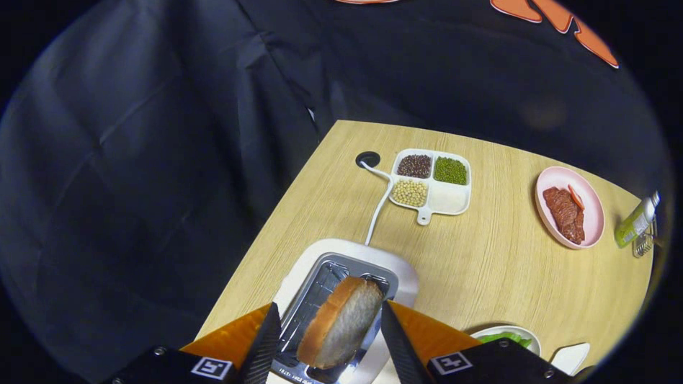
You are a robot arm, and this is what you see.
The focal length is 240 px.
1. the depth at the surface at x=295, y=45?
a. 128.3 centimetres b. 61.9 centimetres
b. 61.9 centimetres
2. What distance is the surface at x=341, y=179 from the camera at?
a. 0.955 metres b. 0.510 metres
b. 0.510 metres
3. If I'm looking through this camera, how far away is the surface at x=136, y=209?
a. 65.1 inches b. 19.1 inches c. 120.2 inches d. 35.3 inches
b. 19.1 inches
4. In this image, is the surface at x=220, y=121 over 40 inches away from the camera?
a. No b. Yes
a. No
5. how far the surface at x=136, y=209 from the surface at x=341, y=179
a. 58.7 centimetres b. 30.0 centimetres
a. 58.7 centimetres
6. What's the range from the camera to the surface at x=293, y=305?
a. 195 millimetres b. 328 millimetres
a. 195 millimetres
